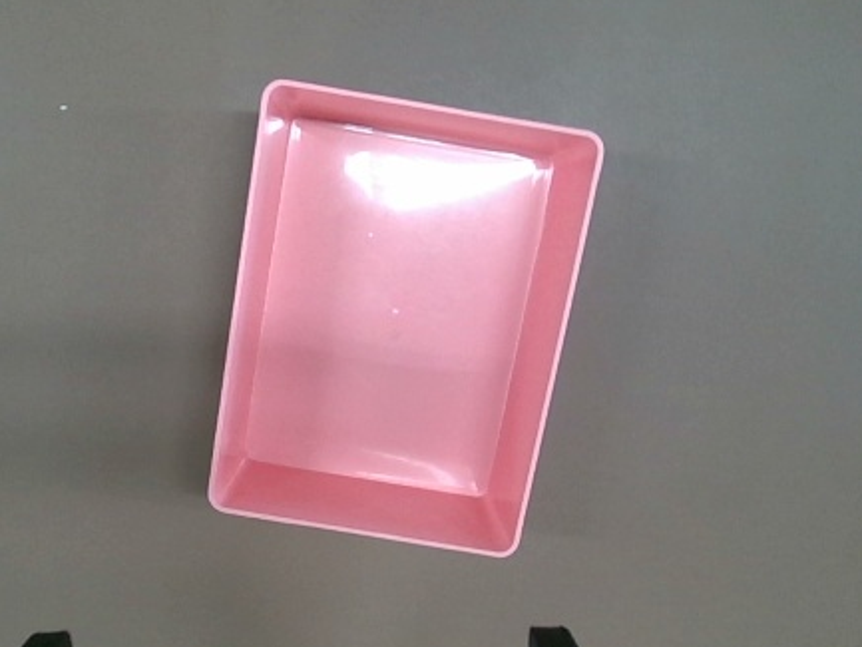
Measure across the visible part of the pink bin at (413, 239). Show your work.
Physical size ≈ 32.4 cm
Edges: (363, 533), (435, 107)
Apparent size = sqrt((435 - 363)^2 + (533 - 107)^2) = 432 px
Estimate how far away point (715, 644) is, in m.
0.705
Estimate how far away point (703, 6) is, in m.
0.603
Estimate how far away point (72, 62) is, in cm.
62.5
